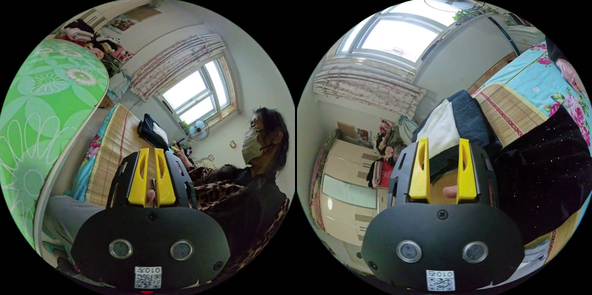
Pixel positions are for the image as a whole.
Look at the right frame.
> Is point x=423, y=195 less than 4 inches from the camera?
Yes
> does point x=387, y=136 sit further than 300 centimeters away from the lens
No
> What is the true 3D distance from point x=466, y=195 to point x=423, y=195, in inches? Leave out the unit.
1.3
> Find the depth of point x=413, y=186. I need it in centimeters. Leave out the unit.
6.5
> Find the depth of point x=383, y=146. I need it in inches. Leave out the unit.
50.8
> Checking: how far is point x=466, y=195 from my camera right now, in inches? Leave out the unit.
2.4
